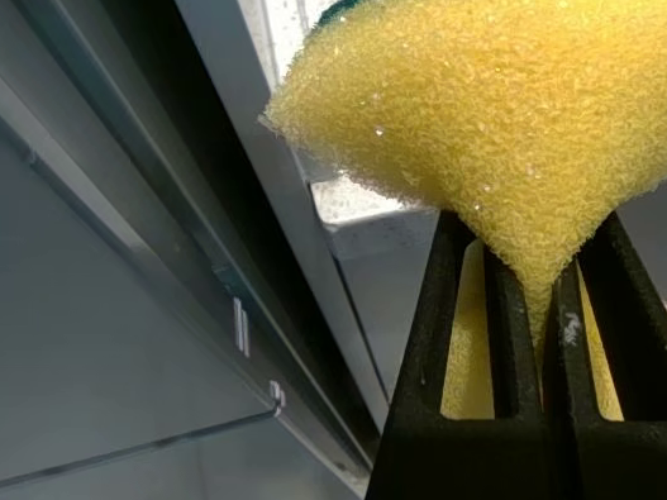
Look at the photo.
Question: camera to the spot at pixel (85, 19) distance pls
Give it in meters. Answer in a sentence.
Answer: The distance between the lens and the spot at pixel (85, 19) is 0.229 m.

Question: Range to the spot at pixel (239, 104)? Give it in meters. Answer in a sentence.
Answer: The depth at the spot at pixel (239, 104) is 0.296 m.

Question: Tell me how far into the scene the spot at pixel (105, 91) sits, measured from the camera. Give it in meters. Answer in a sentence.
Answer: Measured from the camera, the spot at pixel (105, 91) is 0.245 m away.

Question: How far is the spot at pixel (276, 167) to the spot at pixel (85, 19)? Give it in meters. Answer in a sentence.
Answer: The distance from the spot at pixel (276, 167) to the spot at pixel (85, 19) is 0.125 m.

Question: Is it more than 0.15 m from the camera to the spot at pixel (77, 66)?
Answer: Yes

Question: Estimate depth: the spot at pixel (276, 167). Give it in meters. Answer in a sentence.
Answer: In camera coordinates, the spot at pixel (276, 167) has a depth of 0.343 m.

